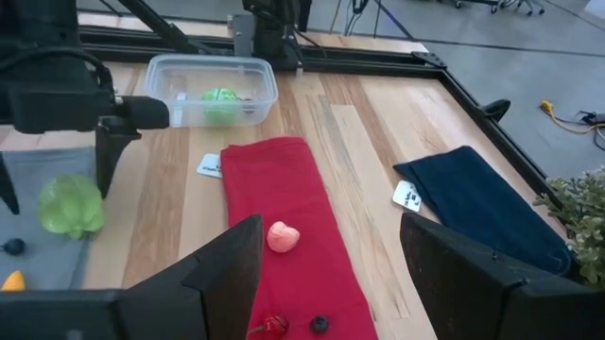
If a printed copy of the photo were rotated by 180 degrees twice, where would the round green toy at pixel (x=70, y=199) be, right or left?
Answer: left
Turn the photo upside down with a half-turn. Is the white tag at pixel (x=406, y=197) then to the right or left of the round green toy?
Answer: left
